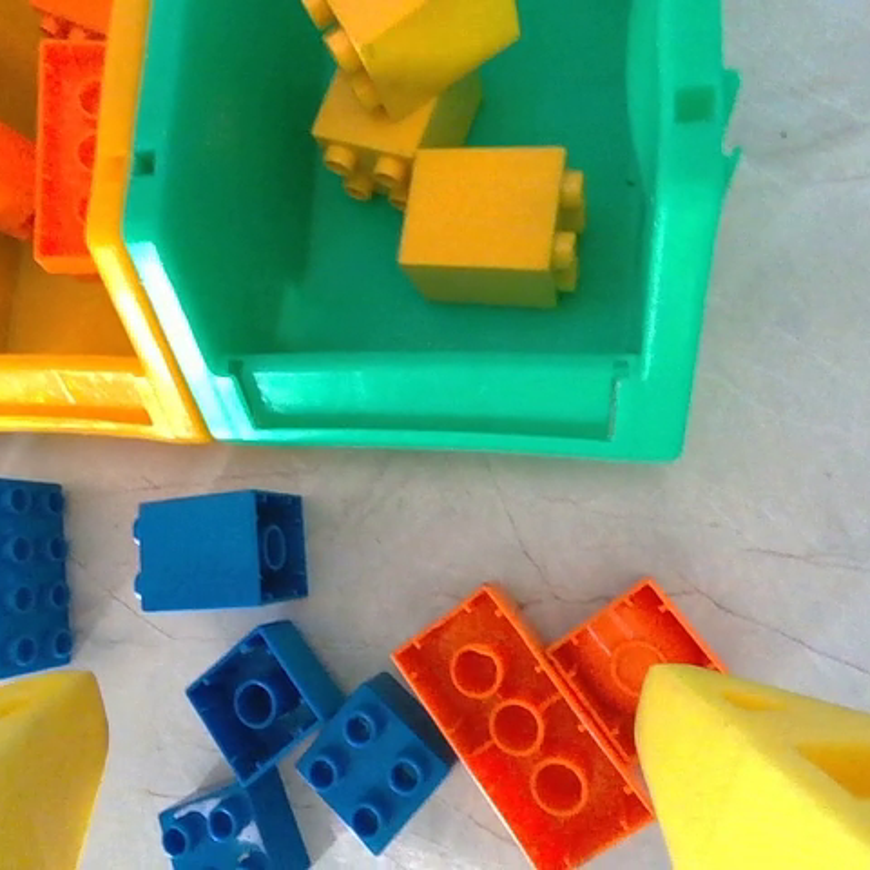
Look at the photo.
**To end up at the yellow-orange bin seen at 22,390, should the blue bricks be nudged left or right?**
left

**Would a leftward move of the gripper carry it toward the green bin seen at 421,390? Reply YES or NO.**
NO

**Using the blue bricks as the anchor, which vertical direction in the image is the yellow-orange bin seen at 22,390? Answer up or down.**
up

**Given the green bin seen at 421,390, is the blue bricks down or up from it in the picture?**
down

